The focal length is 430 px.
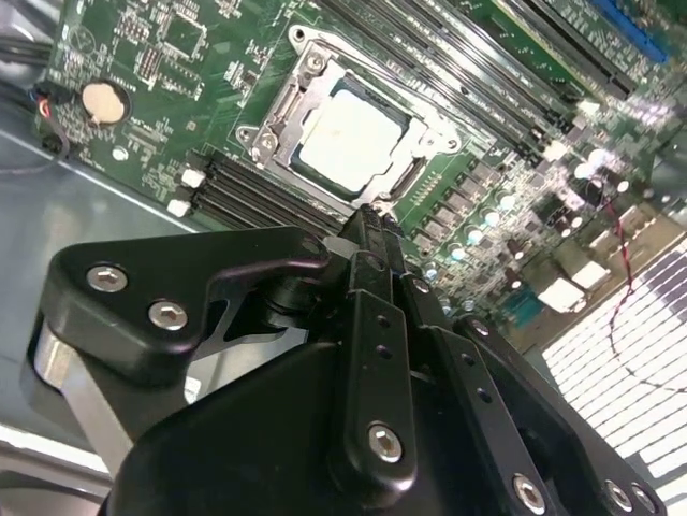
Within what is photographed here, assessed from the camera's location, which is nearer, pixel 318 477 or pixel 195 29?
pixel 318 477

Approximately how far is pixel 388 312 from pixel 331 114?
0.462ft

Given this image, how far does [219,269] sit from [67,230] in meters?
0.151

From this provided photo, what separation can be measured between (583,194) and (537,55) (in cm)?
8.6

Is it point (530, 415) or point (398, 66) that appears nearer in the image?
point (530, 415)

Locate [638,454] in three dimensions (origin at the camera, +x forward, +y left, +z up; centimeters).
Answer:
(18.7, -13.2, -8.8)

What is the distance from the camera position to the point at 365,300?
9.6 centimetres

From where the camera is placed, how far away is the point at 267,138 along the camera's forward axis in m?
0.218

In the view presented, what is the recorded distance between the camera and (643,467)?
18.3 centimetres

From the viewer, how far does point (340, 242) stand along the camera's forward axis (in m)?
0.131

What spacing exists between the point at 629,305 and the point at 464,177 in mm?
110

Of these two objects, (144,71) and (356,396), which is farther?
(144,71)

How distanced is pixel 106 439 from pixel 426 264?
221 millimetres

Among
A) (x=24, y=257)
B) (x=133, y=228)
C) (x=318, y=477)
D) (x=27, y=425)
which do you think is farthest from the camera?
(x=133, y=228)

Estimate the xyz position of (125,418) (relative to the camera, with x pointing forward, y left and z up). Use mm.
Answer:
(62, 32, -24)

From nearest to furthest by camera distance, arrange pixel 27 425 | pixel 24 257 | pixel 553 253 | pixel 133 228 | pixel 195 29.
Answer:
1. pixel 27 425
2. pixel 24 257
3. pixel 195 29
4. pixel 133 228
5. pixel 553 253

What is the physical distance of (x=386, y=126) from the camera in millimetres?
212

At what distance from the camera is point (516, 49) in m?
0.197

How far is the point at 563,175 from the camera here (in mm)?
234

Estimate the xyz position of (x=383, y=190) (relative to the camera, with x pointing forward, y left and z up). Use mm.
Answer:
(232, -23, 35)

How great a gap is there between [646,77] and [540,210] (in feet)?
0.263

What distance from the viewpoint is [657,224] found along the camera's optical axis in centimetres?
22.7

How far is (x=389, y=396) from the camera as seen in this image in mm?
72
